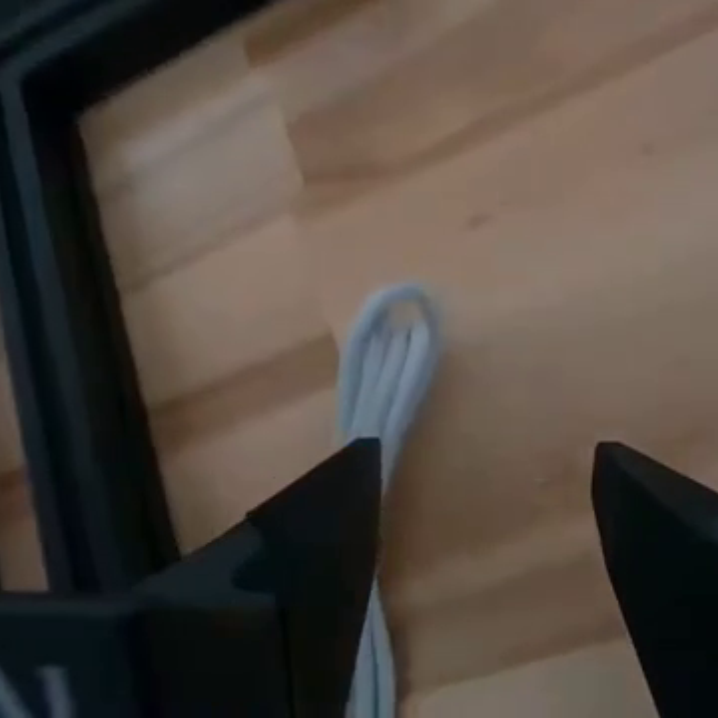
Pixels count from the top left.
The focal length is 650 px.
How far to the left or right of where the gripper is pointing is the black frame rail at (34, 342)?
left by 11.4 cm
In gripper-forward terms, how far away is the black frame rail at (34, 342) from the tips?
5.9 cm
